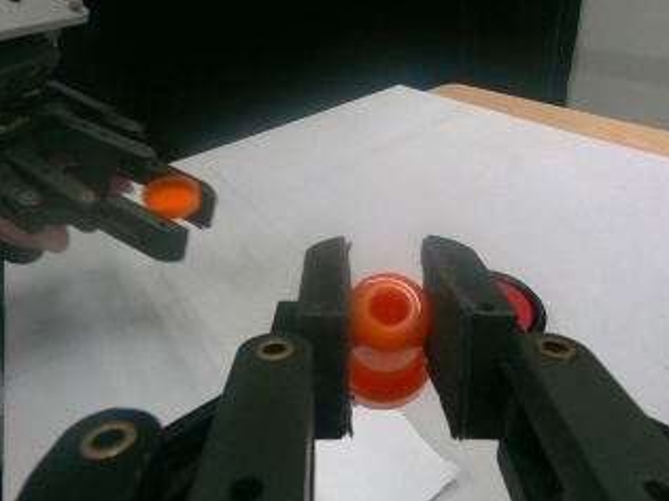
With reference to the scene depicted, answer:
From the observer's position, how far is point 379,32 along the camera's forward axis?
2.795 ft

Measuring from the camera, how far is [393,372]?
95 mm

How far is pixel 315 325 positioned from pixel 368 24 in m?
0.870

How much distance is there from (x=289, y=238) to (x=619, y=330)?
22.7 cm

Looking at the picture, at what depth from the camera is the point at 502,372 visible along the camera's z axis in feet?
0.240

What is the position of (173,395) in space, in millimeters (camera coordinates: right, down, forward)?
(-87, 79, 251)

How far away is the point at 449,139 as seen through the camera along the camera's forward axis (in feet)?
1.532

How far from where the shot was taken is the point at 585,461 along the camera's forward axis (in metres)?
0.049

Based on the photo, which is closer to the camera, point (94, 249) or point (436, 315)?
point (436, 315)

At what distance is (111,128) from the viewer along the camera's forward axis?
25.0 cm

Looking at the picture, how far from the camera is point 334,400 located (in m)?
0.077

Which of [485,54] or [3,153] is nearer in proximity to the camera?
[3,153]

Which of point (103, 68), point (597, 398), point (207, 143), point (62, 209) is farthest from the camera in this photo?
point (207, 143)

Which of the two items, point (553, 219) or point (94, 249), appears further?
point (94, 249)

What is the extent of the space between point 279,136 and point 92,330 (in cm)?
30.8

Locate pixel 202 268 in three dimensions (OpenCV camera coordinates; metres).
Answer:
(-0.098, 0.013, 0.345)

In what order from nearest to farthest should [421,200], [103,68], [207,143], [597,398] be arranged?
[597,398]
[421,200]
[103,68]
[207,143]

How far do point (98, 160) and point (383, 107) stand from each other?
1.284ft

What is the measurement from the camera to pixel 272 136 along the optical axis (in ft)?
1.759

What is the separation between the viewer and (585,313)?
0.831 ft

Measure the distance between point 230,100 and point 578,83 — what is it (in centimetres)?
138.0

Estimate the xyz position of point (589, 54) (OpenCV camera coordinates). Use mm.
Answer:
(846, -653, 1501)

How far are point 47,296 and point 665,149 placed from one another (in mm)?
545
